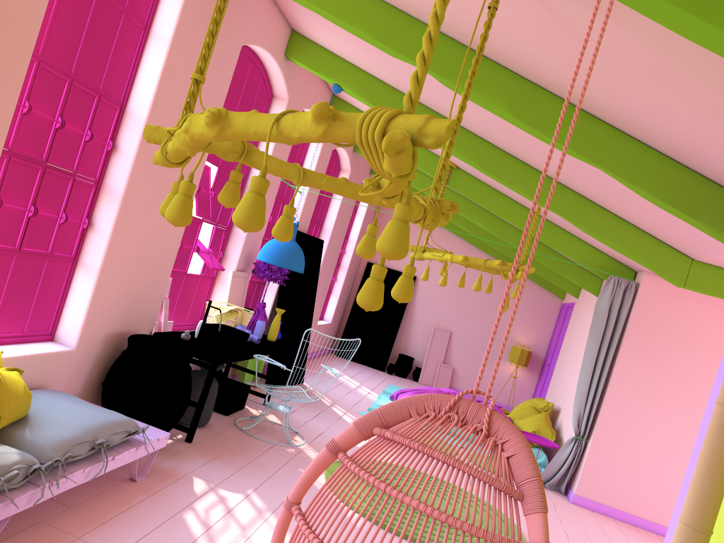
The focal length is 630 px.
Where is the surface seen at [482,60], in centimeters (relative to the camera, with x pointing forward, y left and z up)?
(426, -82, 148)

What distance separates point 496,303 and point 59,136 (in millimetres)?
10885

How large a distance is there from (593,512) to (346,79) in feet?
18.7

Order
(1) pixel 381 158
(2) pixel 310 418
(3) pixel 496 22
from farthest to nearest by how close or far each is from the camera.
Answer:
(2) pixel 310 418
(3) pixel 496 22
(1) pixel 381 158

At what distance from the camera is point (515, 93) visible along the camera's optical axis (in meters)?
4.21

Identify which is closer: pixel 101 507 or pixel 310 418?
pixel 101 507

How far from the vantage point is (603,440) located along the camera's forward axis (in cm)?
752

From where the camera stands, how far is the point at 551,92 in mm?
4173

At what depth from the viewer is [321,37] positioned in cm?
625

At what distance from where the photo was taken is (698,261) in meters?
5.86

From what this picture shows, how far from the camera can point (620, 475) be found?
7.47 metres

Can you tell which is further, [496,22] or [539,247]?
[539,247]

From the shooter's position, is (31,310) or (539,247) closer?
(31,310)

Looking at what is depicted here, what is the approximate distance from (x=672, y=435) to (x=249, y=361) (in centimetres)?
516

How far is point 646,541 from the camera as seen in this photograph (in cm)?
692

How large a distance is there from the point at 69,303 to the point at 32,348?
0.47 meters

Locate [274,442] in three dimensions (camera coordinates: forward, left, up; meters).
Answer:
(6.29, 0.88, -1.64)

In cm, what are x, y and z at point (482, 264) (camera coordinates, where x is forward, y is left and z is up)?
(728, -140, 17)

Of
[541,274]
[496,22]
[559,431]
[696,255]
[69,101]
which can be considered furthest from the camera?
[541,274]

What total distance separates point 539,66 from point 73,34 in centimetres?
293

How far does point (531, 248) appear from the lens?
10035 millimetres

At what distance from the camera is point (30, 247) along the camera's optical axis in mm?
4145

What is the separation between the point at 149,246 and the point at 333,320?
27.3 feet
